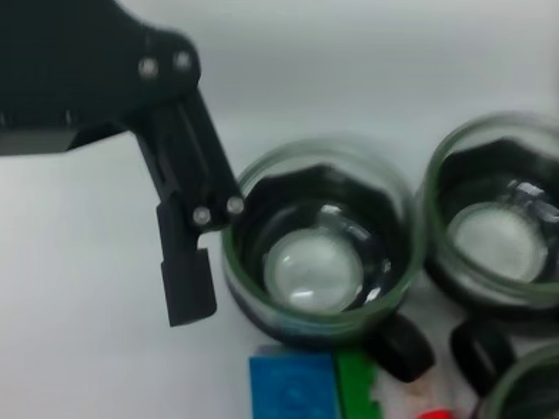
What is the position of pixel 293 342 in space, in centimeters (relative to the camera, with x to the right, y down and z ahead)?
(0.5, 5.1, 32.9)

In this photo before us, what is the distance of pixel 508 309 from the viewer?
1.095ft

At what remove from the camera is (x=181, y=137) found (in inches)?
8.10

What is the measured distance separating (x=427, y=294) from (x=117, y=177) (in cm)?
14.2

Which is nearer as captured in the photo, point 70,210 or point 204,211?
point 204,211

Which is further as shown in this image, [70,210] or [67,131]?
[70,210]

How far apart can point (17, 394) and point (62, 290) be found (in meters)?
0.044

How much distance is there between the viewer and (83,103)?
0.192 metres

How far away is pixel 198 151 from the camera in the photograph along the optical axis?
207 mm

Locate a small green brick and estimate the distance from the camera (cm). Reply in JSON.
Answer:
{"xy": [361, 394], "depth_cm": 32.7}

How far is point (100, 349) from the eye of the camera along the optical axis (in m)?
0.343

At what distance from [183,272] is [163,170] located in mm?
26

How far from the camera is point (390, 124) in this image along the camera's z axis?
39.3 centimetres

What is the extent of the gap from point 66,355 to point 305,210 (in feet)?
0.370

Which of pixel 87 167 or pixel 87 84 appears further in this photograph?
pixel 87 167

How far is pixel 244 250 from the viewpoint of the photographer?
0.342 meters

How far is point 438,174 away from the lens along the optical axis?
0.334 meters

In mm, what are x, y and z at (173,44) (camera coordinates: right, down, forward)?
(-25, -38, 200)
